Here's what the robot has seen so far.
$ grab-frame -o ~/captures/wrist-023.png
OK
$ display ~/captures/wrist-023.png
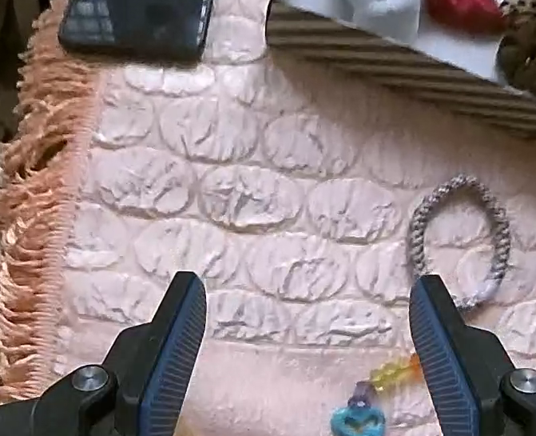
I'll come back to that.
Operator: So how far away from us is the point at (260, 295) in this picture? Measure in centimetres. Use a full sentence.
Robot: In camera coordinates, the point at (260, 295) has a depth of 20.1 cm.
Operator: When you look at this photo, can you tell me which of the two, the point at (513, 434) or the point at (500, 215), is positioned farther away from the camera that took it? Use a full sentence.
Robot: Comparing the point at (500, 215) and the point at (513, 434), the more distant object is the point at (500, 215).
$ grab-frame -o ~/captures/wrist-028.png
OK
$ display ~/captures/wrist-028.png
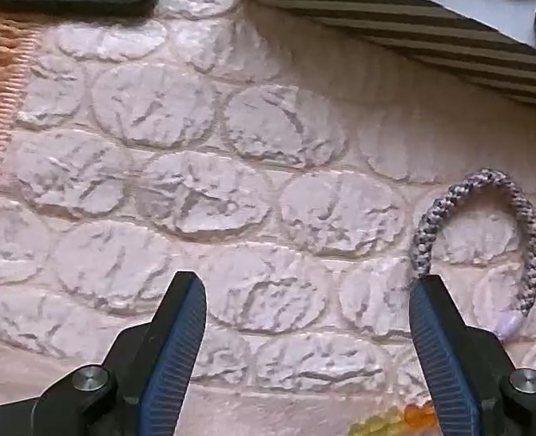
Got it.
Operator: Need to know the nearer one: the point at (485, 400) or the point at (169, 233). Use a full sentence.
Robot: For the point at (485, 400) versus the point at (169, 233), closer to the camera is the point at (485, 400).
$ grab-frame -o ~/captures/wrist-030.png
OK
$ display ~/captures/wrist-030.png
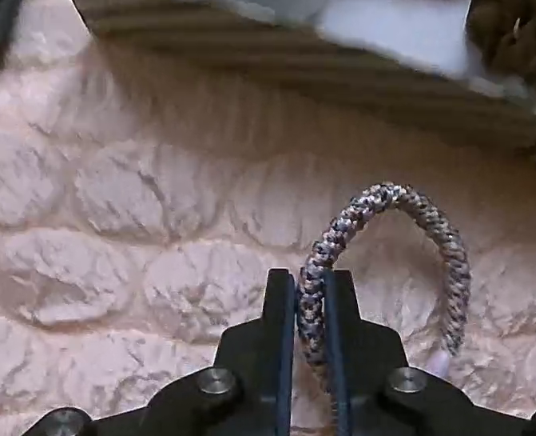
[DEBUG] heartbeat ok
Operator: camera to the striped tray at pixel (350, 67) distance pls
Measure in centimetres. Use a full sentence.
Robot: Relative to the camera, the striped tray at pixel (350, 67) sits at a depth of 12.2 cm.
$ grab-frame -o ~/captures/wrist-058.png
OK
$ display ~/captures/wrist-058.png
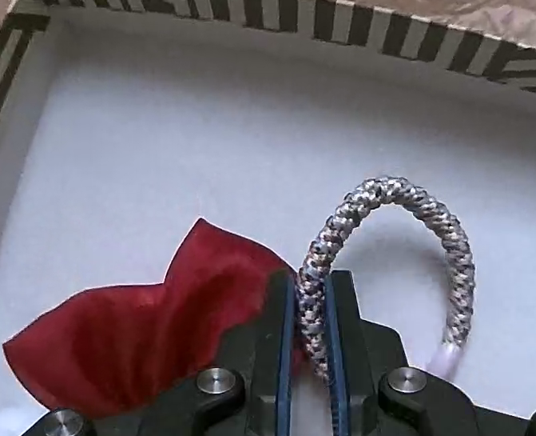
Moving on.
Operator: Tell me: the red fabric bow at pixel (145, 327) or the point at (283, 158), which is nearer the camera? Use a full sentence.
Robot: Depth-wise, of the red fabric bow at pixel (145, 327) and the point at (283, 158), the nearer is the red fabric bow at pixel (145, 327).
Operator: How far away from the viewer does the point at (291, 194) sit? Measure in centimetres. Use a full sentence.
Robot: Judging by eye, the point at (291, 194) is 14.3 cm from the camera.
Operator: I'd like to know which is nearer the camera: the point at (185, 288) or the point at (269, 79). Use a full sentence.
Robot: Of the point at (185, 288) and the point at (269, 79), the shallower in depth is the point at (185, 288).
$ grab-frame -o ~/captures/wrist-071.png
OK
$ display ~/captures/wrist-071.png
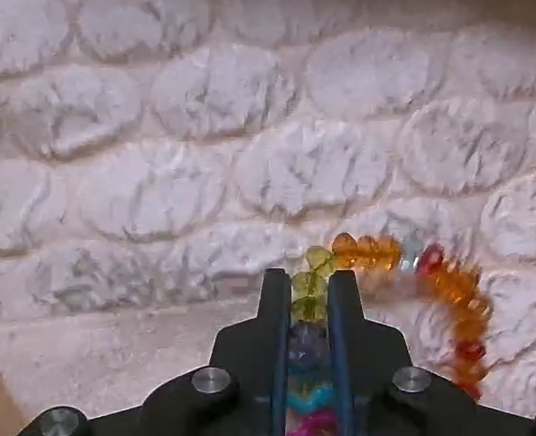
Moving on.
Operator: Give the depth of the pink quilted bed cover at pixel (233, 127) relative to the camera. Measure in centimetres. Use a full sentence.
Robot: The photo places the pink quilted bed cover at pixel (233, 127) at a depth of 14.0 cm.
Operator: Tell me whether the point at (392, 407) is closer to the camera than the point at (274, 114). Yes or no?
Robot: yes
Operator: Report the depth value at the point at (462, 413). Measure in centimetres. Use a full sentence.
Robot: From the lens, the point at (462, 413) is about 6.7 cm away.
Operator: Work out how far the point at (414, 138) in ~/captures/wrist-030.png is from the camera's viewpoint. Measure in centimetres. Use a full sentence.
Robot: The point at (414, 138) in ~/captures/wrist-030.png appears at a camera distance of 14.7 cm.
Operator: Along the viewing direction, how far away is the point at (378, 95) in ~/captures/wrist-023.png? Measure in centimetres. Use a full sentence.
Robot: The camera sees the point at (378, 95) in ~/captures/wrist-023.png at a depth of 23.0 cm.
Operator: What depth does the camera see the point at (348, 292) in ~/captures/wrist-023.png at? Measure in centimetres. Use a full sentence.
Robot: The camera is separated from the point at (348, 292) in ~/captures/wrist-023.png by 20.6 cm.
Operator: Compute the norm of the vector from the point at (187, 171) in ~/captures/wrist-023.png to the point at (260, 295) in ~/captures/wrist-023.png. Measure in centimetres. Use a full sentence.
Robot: The point at (187, 171) in ~/captures/wrist-023.png and the point at (260, 295) in ~/captures/wrist-023.png sit about 6.1 cm from each other.
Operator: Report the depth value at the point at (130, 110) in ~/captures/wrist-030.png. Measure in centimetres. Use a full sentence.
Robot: The estimated depth of the point at (130, 110) in ~/captures/wrist-030.png from the camera is 14.1 cm.
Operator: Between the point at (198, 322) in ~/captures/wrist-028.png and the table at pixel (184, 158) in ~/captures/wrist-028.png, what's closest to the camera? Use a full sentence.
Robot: Of the point at (198, 322) in ~/captures/wrist-028.png and the table at pixel (184, 158) in ~/captures/wrist-028.png, the lower depth value goes to the point at (198, 322) in ~/captures/wrist-028.png.
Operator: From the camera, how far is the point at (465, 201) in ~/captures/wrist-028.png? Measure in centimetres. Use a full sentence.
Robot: Measured from the camera, the point at (465, 201) in ~/captures/wrist-028.png is 16.5 cm away.
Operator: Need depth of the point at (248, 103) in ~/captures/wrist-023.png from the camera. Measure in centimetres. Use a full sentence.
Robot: The point at (248, 103) in ~/captures/wrist-023.png has a depth from the camera of 21.8 cm.
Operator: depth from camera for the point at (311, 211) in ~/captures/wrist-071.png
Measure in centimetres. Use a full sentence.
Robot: Relative to the camera, the point at (311, 211) in ~/captures/wrist-071.png sits at a depth of 13.7 cm.
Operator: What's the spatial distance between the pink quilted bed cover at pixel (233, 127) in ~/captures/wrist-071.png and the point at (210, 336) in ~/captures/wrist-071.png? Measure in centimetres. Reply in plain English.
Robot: Straight-line distance, the pink quilted bed cover at pixel (233, 127) in ~/captures/wrist-071.png to the point at (210, 336) in ~/captures/wrist-071.png: 5.9 cm.
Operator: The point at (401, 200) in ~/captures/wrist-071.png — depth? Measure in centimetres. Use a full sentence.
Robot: The z-distance from the camera to the point at (401, 200) in ~/captures/wrist-071.png is 13.7 cm.
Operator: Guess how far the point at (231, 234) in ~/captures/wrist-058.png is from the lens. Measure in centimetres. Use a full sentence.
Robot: The depth of the point at (231, 234) in ~/captures/wrist-058.png is 12.9 cm.
